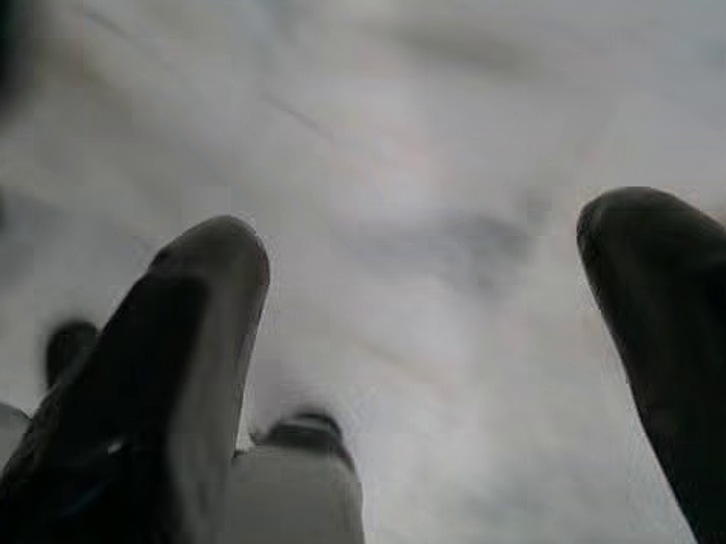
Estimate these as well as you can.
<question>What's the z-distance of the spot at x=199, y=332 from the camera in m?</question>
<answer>Estimated at 0.066 m.</answer>
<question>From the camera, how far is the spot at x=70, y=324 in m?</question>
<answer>I'd say 0.653 m.</answer>
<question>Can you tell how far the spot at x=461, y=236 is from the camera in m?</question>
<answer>It's roughly 0.644 m from the lens.</answer>
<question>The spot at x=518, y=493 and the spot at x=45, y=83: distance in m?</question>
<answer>The distance is about 0.709 m.</answer>
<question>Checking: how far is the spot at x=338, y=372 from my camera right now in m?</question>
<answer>Depth: 0.637 m.</answer>
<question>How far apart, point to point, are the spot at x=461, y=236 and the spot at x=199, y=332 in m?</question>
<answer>Best guess: 0.591 m.</answer>
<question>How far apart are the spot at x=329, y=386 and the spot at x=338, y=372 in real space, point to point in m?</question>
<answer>Somewhere around 0.017 m.</answer>
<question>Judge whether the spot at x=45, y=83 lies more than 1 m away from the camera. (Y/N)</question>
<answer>N</answer>
